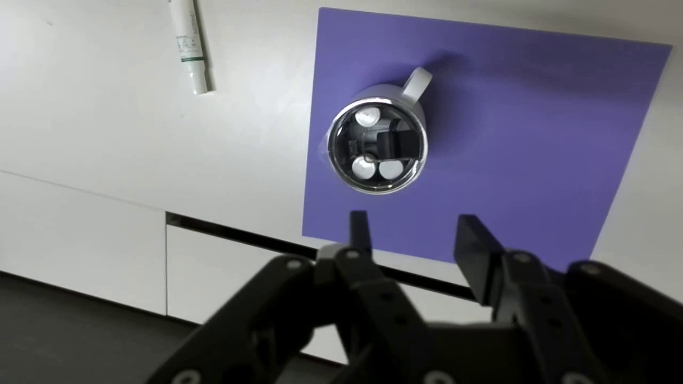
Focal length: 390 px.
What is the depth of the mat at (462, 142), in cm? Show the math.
True span ≈ 32.8 cm
Edges: (309, 126), (628, 161)
Apparent span = √((628 - 309)² + (161 - 126)²) = 321 px
Depth = focal length · true span / apparent span = 390 · 32.8 / 321 = 39.9 cm
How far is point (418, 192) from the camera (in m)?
0.445
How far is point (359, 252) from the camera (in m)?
0.128
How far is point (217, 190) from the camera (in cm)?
49.0
